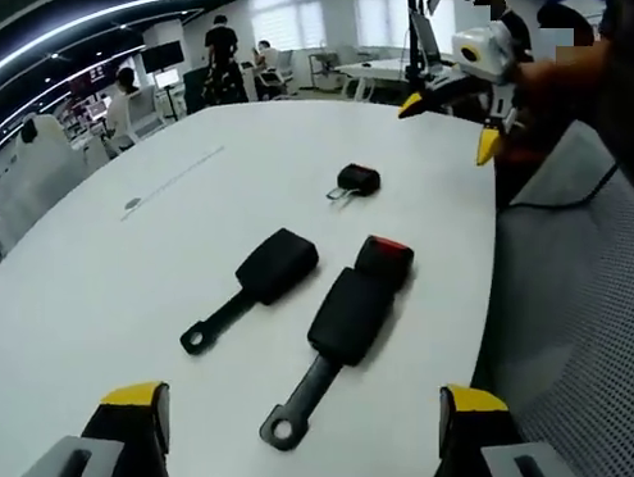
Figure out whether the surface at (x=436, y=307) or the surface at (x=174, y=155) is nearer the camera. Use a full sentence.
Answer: When the surface at (x=174, y=155) and the surface at (x=436, y=307) are compared by distance to the camera, the closer is the surface at (x=436, y=307).
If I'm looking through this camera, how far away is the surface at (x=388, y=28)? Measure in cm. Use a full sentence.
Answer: The camera is separated from the surface at (x=388, y=28) by 315.0 centimeters.
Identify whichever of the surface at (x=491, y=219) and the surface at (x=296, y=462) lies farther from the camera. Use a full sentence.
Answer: Comparing how far the surface at (x=491, y=219) and the surface at (x=296, y=462) are from the camera, the farther is the surface at (x=491, y=219).
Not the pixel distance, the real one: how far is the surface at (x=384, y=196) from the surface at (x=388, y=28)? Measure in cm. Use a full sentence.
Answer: The surface at (x=384, y=196) and the surface at (x=388, y=28) sit about 433.3 centimeters from each other.
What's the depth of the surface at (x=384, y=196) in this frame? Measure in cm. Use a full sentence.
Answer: The depth of the surface at (x=384, y=196) is 36.9 centimeters.
